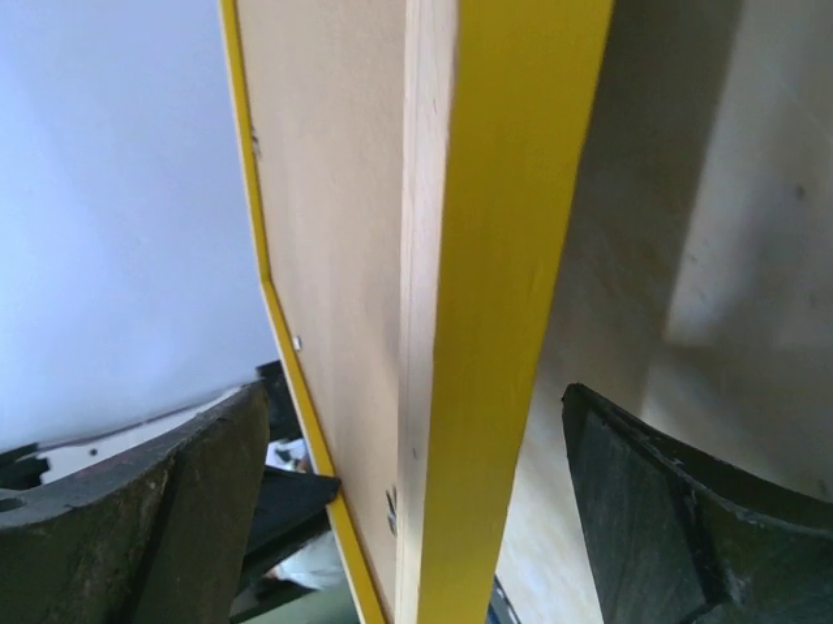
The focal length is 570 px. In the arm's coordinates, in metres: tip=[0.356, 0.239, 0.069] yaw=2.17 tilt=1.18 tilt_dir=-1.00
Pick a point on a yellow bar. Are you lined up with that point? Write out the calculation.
Yellow bar: pixel (348, 534)
Spot straight below the gripper: (591, 334)
Gap right in the image ≈ -0.025 m
Gap up in the image ≈ -0.138 m
Image right, in the arm's axes = (cos(yaw), sin(yaw)) = (cos(2.17), sin(2.17)) = (-0.564, 0.826)
Image up, in the arm's axes = (-sin(yaw), cos(yaw)) = (-0.826, -0.564)
Move = gap right · image right + gap up · image up = -0.025 · (-0.564, 0.826) + (-0.138) · (-0.826, -0.564) = (0.128, 0.057) m
New position = tip + move = (0.356, 0.239) + (0.128, 0.057) = (0.484, 0.296) m
Length of the move = √(0.128² + 0.057²) = 0.140 m
Lined up (within 0.02 m)? 0.140 ≥ 0.02, so no
